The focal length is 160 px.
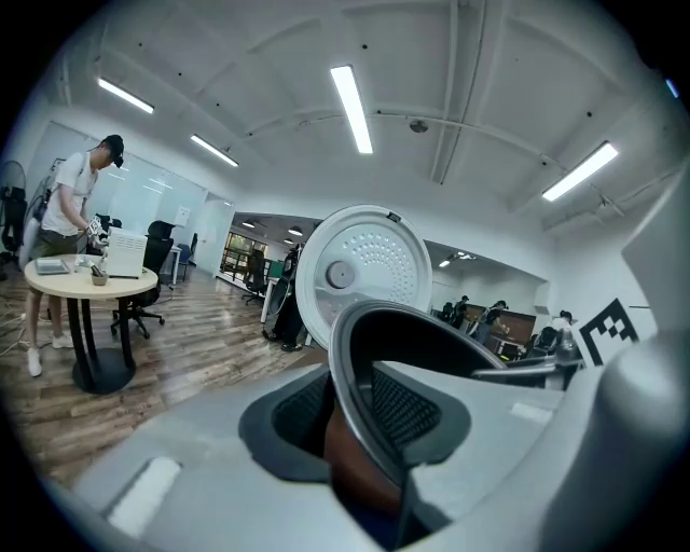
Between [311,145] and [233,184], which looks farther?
[233,184]

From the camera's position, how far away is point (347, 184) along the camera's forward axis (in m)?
3.146

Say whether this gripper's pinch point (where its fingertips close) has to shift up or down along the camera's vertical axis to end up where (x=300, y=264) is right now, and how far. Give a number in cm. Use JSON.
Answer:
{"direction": "up", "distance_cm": 7.7}

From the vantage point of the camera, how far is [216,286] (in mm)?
3286

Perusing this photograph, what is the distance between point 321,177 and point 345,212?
3887 mm

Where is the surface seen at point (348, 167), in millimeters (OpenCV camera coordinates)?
(-49, -2491, 3121)

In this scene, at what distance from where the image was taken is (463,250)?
2.527m

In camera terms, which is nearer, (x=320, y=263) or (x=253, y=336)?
(x=320, y=263)

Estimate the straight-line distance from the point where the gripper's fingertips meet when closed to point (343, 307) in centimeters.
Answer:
14.7

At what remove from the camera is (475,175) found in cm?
210.4

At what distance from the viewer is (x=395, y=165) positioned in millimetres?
2796

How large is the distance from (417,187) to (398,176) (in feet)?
1.482

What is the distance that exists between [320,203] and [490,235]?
3.425 m

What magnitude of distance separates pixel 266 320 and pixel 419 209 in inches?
131.37

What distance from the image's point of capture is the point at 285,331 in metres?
1.908

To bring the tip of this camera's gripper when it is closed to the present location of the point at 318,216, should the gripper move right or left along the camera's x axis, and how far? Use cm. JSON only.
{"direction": "left", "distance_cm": 70.0}

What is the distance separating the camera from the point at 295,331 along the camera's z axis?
186.3 centimetres

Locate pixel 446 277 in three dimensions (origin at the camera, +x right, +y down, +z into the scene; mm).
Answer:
(3167, -142, 4941)

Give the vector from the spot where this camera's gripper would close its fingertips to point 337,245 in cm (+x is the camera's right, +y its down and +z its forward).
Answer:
(-2.8, -11.0, 13.6)

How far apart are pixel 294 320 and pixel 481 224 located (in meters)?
3.451

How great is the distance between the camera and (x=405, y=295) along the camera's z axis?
309 mm

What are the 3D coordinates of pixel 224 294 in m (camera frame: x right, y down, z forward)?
(-2.699, 0.278, 2.975)

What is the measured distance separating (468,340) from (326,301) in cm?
19.8

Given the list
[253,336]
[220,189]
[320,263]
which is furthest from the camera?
[220,189]

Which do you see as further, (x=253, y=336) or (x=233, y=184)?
(x=233, y=184)

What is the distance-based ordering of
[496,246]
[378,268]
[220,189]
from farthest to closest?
[220,189], [496,246], [378,268]

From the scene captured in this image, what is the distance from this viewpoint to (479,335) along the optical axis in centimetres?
305.6
